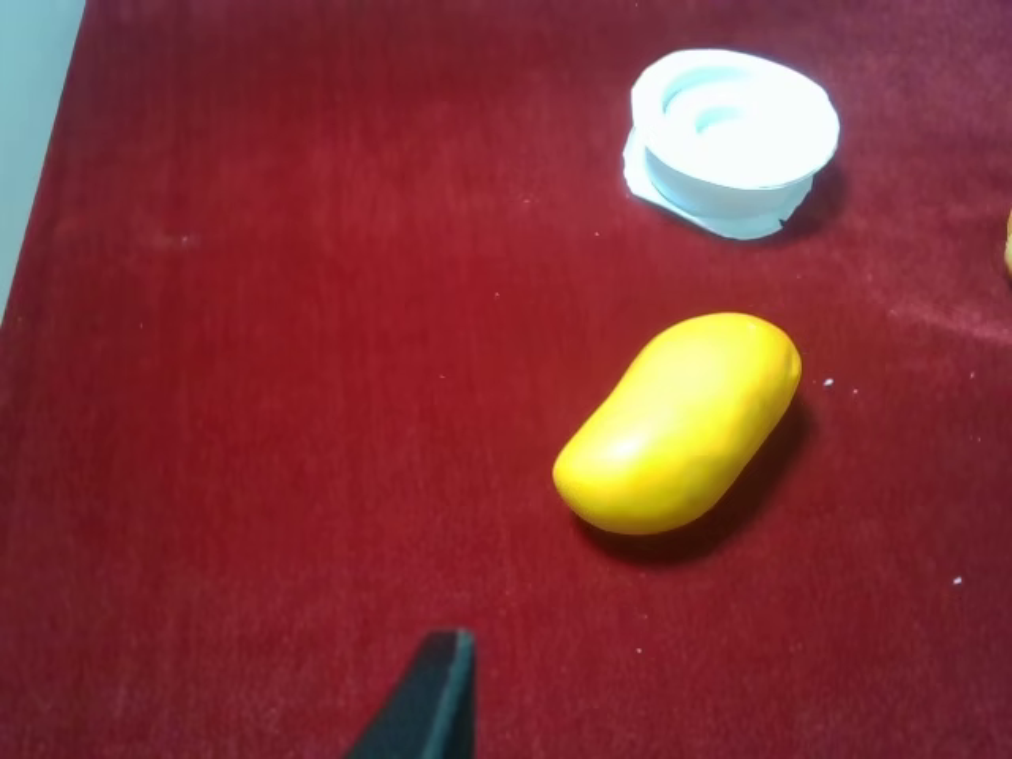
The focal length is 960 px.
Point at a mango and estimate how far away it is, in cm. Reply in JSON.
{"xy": [704, 394], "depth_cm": 32.3}
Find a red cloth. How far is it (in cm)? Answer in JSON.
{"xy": [342, 261], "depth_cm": 39.5}
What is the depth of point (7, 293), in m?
0.379
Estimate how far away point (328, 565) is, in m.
0.321
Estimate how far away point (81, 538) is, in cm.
32.1
